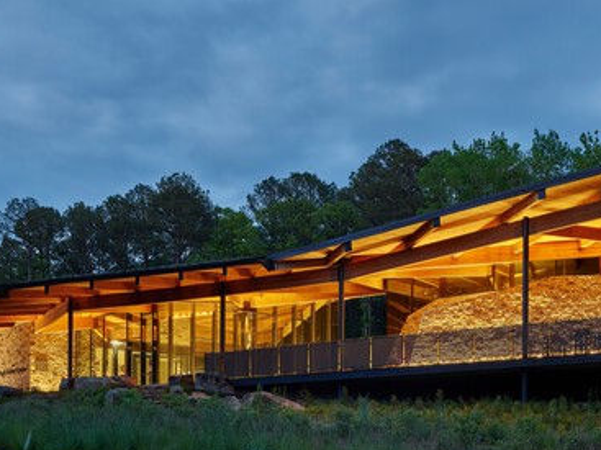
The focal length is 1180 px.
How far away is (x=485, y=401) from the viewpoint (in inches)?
1133

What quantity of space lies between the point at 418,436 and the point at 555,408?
701 centimetres

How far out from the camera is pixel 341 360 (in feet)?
111

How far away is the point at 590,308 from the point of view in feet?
104

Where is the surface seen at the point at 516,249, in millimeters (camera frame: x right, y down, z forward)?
(6134, 695, 33271)

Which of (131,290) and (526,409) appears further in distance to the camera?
(131,290)

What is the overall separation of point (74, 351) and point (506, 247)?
18663 mm

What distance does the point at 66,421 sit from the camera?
22.6 meters

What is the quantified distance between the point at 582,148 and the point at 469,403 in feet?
134

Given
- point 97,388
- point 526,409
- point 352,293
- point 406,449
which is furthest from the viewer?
point 352,293

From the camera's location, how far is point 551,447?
19580mm

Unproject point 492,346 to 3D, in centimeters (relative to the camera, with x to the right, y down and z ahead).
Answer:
(496, 314, 3033)

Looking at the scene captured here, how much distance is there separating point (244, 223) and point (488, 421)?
161 feet

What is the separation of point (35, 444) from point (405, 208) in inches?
2302

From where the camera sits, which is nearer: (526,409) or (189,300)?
(526,409)

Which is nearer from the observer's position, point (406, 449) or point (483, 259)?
point (406, 449)

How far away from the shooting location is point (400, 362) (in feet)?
106

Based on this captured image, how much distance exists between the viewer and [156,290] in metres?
41.6

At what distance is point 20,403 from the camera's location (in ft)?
95.8

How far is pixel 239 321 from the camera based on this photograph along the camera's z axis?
41.9 m

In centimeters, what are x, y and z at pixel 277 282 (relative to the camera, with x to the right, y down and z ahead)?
(-74, 187, 3851)

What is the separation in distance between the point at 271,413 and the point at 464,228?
10190 mm

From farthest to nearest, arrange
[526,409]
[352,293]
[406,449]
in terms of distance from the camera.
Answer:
[352,293] → [526,409] → [406,449]
